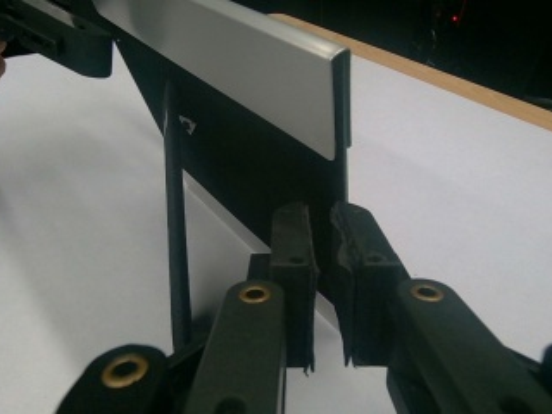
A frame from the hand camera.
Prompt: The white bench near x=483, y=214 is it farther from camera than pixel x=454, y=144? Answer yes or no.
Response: No

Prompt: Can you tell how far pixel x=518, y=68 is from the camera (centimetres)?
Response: 146.4cm

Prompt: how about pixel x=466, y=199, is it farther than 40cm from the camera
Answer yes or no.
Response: No

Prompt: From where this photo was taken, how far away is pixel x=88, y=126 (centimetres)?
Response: 33.8cm

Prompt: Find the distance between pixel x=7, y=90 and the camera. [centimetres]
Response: 38.0cm

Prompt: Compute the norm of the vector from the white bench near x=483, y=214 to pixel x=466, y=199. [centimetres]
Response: 1.8cm

